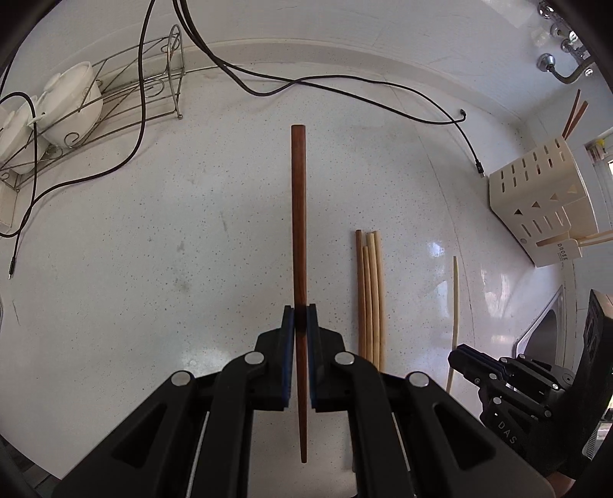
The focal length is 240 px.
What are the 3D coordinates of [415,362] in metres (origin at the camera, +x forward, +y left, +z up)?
(0.206, -0.116, -0.109)

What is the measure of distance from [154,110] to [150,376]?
0.930 feet

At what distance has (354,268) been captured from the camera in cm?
21.0

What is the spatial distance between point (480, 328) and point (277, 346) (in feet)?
0.948

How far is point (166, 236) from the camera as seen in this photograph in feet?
0.592

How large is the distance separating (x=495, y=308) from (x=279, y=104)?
0.390 meters

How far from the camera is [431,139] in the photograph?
0.893 feet

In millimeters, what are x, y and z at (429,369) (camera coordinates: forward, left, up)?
(208, -136, -122)

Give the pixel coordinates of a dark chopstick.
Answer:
(298, 229)

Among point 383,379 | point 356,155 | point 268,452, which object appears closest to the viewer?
point 383,379

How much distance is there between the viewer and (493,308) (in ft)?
0.805

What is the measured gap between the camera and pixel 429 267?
22.9 cm

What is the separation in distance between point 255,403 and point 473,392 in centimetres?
32.4

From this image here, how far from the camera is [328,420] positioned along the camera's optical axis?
179 millimetres

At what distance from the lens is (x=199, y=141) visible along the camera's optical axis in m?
0.201

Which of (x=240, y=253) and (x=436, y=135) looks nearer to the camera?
(x=240, y=253)

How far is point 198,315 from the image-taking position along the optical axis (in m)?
0.175

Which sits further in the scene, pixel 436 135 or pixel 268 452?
pixel 436 135
